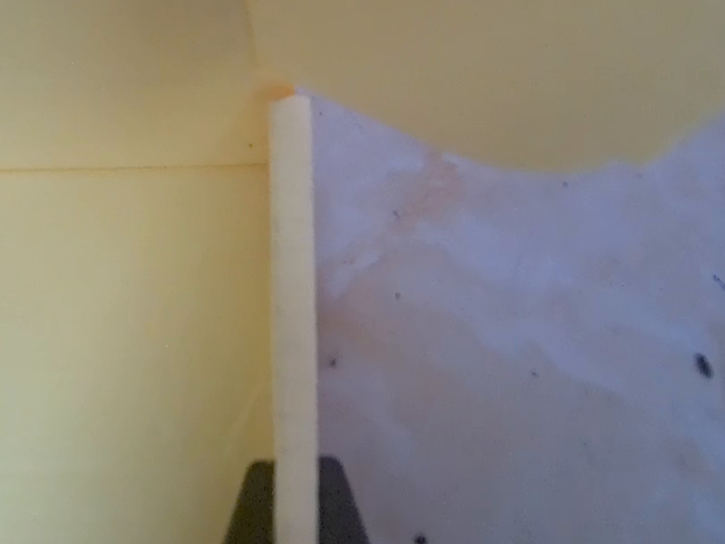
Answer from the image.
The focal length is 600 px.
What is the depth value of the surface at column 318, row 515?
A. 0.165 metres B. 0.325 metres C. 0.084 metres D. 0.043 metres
C.
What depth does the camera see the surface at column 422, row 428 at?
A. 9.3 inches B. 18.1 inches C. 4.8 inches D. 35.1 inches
C.
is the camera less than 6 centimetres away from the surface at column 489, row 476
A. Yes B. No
B.
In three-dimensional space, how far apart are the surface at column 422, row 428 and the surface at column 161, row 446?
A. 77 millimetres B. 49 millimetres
B.
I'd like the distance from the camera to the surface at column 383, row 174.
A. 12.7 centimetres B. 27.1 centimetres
A.
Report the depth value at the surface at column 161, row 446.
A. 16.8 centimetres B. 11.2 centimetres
B.
